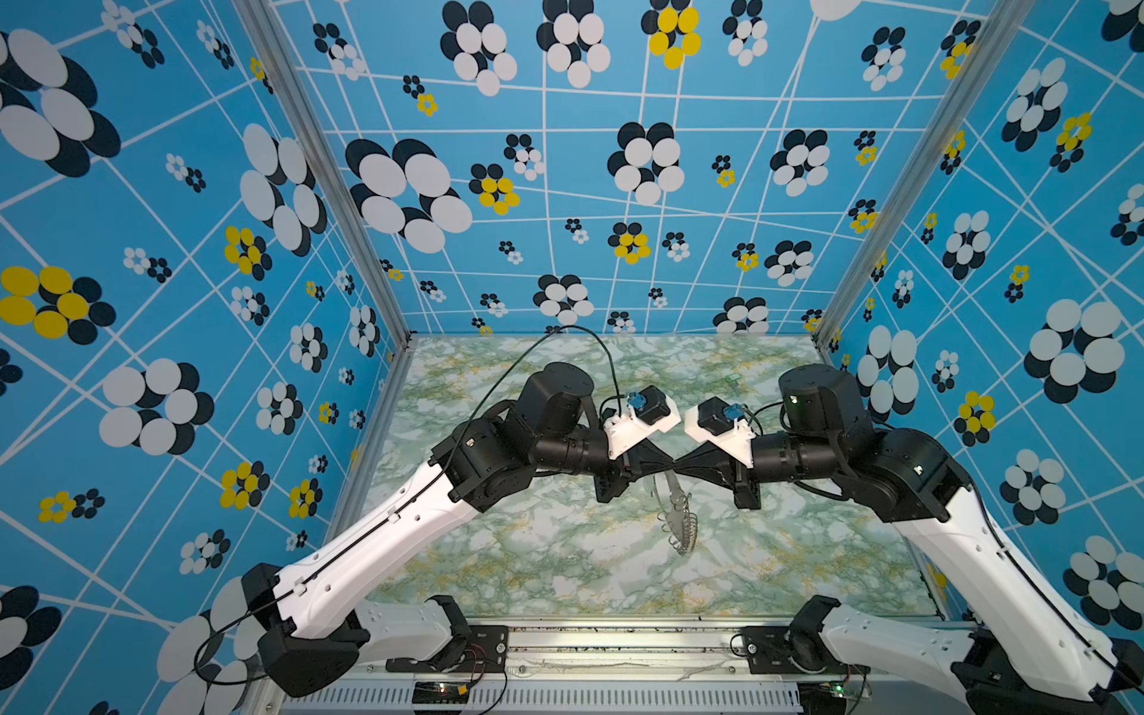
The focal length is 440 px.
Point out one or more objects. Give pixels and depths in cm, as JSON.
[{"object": "aluminium base rail", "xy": [653, 670], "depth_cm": 73.4}]
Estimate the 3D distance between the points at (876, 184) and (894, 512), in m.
0.798
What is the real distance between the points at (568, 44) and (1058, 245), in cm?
81.8
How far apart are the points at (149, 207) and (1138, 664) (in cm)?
112.2
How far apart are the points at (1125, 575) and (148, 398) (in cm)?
126.8
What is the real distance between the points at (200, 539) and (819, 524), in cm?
106.0
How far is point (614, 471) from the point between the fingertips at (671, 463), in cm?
10.8
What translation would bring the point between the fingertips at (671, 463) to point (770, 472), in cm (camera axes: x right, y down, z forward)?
9.8, -0.4, -7.2
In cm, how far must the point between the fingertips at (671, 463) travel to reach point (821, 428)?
18.7
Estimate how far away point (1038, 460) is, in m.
0.672
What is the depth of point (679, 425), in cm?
48.6
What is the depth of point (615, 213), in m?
0.986
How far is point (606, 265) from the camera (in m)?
1.095
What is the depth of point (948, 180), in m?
0.830
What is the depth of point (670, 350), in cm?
119.5
